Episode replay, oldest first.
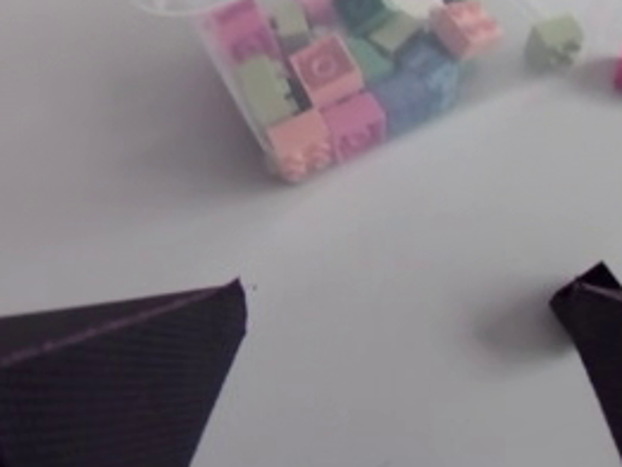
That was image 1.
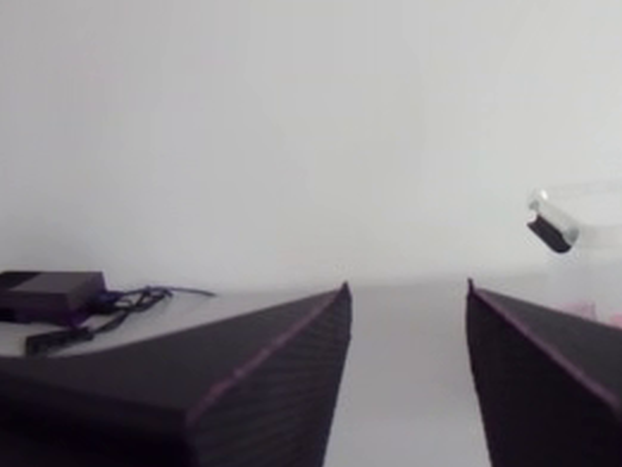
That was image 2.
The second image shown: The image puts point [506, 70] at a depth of 723 millimetres.
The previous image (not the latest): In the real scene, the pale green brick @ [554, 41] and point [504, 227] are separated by 121 millimetres, point to point.
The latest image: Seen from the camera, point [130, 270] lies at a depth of 909 millimetres.
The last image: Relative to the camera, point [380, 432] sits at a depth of 455 millimetres.
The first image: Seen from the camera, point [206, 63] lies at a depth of 378 millimetres.
